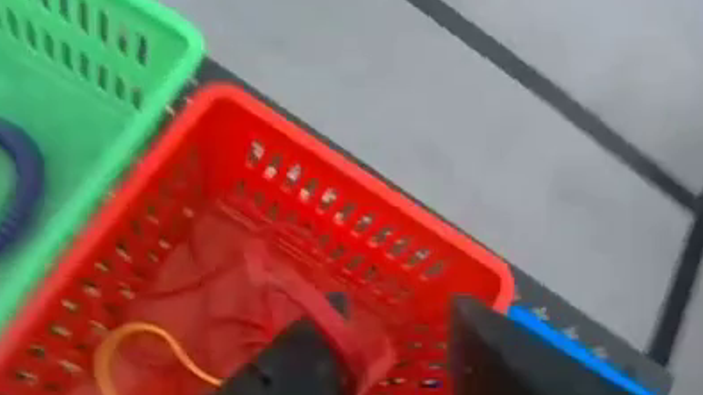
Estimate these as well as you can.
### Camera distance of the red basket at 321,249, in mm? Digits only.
210

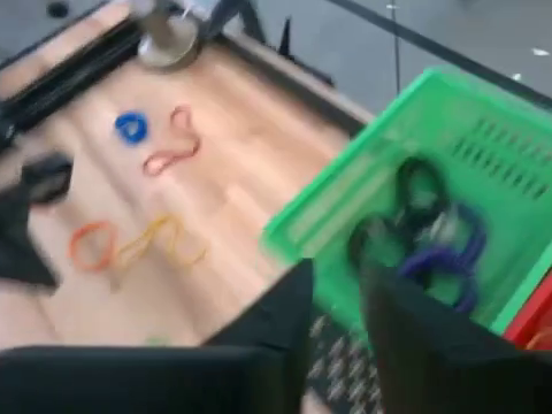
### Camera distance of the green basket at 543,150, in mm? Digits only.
193

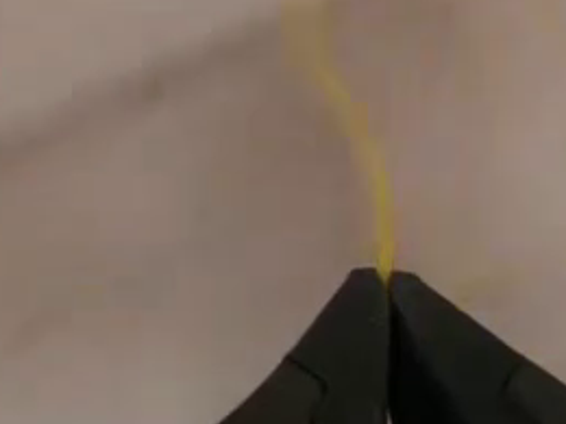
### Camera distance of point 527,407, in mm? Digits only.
64

